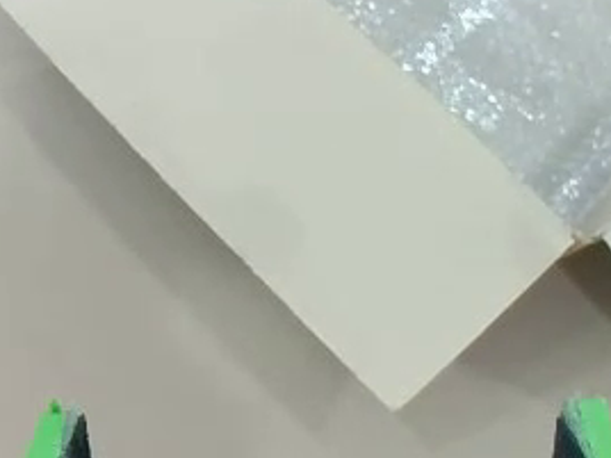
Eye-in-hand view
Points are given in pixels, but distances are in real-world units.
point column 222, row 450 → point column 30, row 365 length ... 124 mm
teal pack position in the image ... Not visible
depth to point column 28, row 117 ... 496 mm
